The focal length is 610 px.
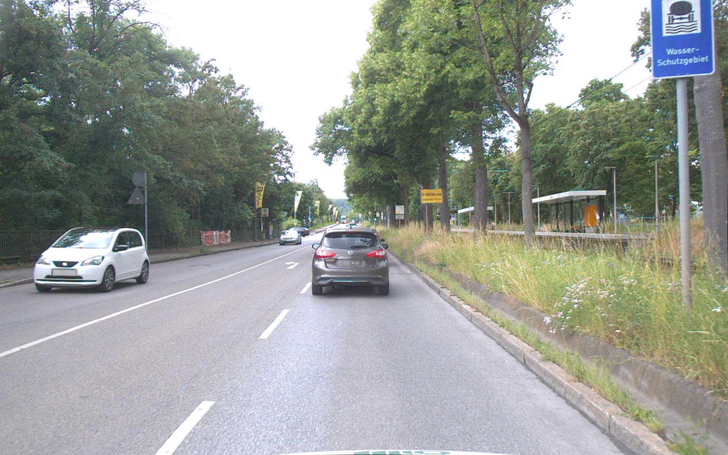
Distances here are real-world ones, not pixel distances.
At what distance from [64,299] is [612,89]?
53.8 metres

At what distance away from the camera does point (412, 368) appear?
669 centimetres

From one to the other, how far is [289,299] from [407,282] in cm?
519

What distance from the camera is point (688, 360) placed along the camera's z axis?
461cm

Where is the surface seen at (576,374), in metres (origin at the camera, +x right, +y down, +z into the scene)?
(1.93, 1.34, 5.70)

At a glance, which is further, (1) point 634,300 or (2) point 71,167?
(2) point 71,167

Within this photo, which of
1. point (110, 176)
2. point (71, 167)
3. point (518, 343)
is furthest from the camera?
point (110, 176)

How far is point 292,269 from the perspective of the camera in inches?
899

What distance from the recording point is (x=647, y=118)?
4455 centimetres

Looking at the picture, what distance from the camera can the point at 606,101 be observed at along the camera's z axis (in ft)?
159

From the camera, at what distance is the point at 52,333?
27.8 ft

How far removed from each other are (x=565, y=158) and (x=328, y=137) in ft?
89.1

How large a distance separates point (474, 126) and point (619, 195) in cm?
2882

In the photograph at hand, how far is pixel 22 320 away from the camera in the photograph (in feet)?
31.9

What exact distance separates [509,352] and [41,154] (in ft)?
65.1

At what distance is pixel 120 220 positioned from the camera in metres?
33.6

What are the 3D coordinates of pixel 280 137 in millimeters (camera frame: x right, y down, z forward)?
(-11200, -10317, 76617)

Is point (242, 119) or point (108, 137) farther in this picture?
point (242, 119)

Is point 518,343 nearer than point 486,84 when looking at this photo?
Yes

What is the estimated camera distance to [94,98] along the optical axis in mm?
26198

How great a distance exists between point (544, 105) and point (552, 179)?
6.92 meters

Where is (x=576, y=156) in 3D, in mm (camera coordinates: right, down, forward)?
(16576, -5209, 49226)

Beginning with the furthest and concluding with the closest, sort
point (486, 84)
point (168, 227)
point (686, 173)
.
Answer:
1. point (686, 173)
2. point (168, 227)
3. point (486, 84)
